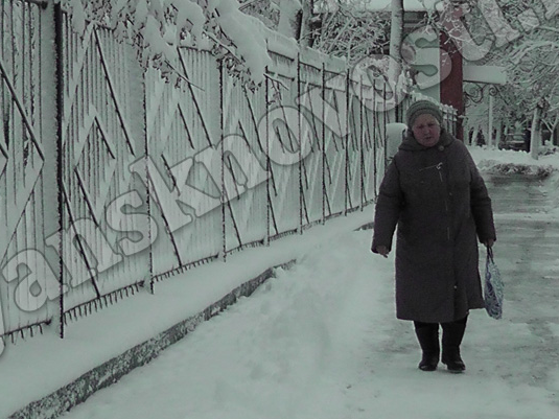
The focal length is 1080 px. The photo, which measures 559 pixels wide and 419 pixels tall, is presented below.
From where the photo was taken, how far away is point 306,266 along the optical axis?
35.4ft

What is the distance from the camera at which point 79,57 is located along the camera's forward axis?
623 cm

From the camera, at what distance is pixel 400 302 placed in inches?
275

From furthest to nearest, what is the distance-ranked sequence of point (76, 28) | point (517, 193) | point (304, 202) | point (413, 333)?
point (517, 193)
point (304, 202)
point (413, 333)
point (76, 28)

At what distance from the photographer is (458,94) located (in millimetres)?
49433

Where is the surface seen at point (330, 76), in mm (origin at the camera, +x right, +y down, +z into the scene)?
(699, -1813, 14768)

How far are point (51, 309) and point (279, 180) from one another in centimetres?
628

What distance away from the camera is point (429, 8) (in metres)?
26.6

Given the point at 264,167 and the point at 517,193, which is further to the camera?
the point at 517,193

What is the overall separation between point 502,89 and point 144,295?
58066 mm

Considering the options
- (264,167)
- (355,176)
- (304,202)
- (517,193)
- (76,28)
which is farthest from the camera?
(517,193)

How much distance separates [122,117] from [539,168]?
1446 inches

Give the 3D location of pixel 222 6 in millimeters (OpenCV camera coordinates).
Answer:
(-271, -957, 5089)

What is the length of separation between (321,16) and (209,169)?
2269cm

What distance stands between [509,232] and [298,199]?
4318mm

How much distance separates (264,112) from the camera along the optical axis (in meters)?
11.2

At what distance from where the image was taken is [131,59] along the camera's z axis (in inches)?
286

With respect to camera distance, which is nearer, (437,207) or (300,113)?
(437,207)

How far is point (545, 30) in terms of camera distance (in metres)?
34.2

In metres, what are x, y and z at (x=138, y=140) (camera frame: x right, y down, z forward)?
(-0.97, -0.47, 7.40)

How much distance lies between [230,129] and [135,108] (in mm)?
2567

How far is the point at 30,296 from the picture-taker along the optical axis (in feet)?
18.6

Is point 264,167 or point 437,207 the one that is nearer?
point 437,207
